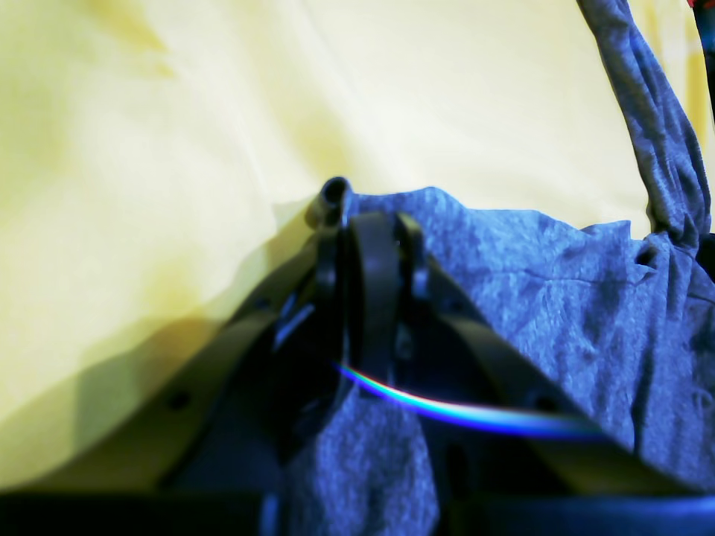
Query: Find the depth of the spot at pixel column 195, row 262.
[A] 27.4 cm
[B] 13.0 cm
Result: B
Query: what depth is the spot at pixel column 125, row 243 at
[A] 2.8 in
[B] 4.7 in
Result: B
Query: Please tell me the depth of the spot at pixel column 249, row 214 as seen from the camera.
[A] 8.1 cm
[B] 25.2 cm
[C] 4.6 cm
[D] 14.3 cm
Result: D
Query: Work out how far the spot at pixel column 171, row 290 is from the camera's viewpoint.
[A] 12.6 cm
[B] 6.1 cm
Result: A
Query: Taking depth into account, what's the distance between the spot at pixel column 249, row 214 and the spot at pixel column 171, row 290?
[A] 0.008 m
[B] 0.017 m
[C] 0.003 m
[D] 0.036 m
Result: D
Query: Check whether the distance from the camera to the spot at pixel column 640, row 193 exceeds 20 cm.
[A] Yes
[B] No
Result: A
